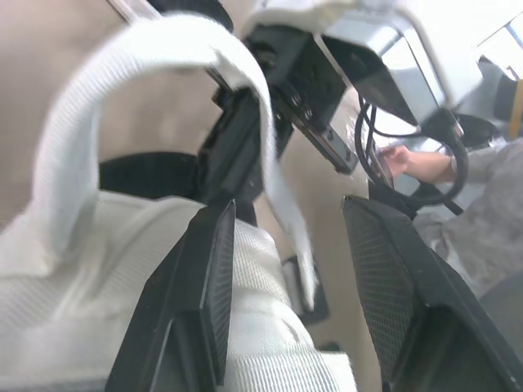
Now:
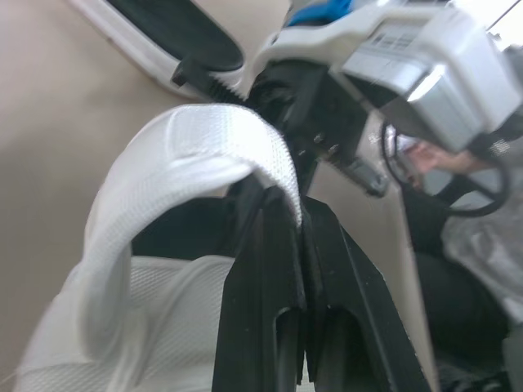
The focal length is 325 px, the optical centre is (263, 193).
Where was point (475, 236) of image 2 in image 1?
[434, 241]
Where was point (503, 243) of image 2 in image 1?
[457, 251]
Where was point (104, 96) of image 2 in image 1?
[82, 41]
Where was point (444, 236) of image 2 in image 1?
hidden
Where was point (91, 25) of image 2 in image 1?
out of view
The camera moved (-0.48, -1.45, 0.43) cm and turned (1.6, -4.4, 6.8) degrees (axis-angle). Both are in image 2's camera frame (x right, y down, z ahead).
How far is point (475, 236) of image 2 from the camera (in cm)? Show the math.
Match in image 1: (434, 241)
Lens distortion: small
Corrected for the turn = (434, 241) rotated by (-1.6, 4.4, -6.8) degrees = (473, 230)
Parallax in y = 230 - 236 = -6 px, too small to triangulate
Estimated depth ≈ 79.9 cm
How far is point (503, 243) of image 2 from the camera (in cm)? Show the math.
Match in image 1: (457, 251)
Lens distortion: small
Corrected for the turn = (457, 251) rotated by (-1.6, 4.4, -6.8) degrees = (500, 237)
Parallax in y = 237 - 243 = -6 px, too small to triangulate
Estimated depth ≈ 75.6 cm
